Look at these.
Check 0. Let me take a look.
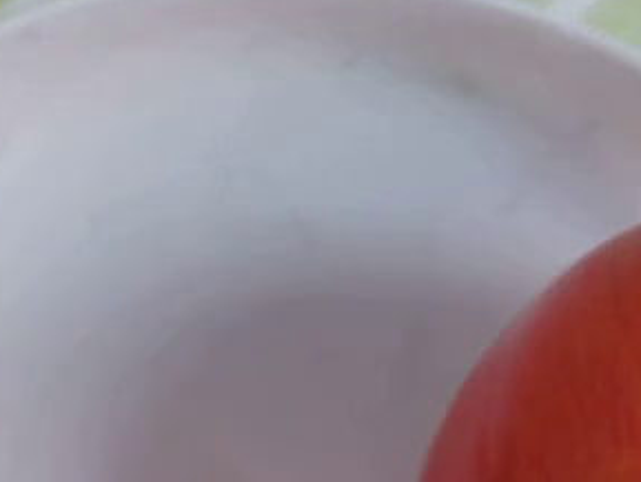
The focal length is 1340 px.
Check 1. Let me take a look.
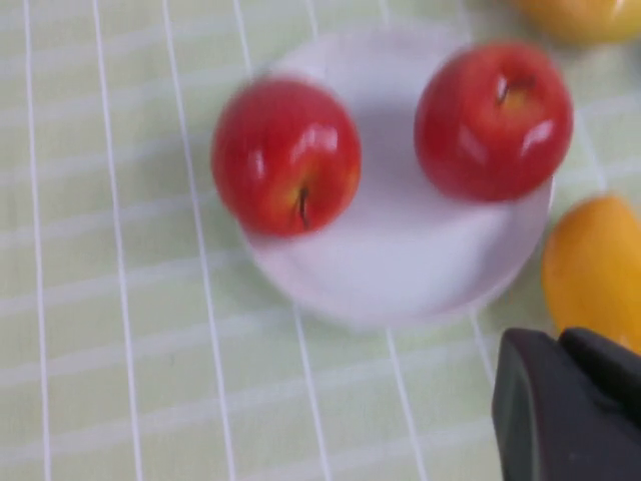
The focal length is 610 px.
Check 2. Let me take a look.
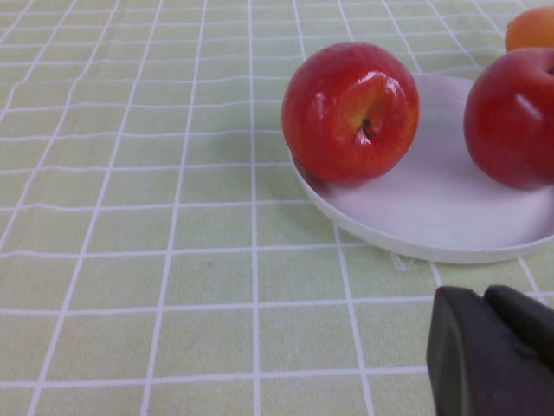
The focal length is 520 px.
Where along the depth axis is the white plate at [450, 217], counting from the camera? About 30.8 centimetres
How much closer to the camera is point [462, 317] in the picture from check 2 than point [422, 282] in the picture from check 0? 9.9 centimetres
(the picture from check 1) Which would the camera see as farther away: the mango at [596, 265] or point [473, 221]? Point [473, 221]
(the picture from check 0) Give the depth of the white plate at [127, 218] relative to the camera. About 19.5 centimetres
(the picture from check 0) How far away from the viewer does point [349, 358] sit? About 19.6 centimetres
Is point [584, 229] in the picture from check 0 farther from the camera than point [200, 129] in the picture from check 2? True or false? False
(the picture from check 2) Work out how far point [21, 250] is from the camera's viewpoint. About 29.5 centimetres
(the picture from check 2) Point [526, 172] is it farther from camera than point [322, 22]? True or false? False
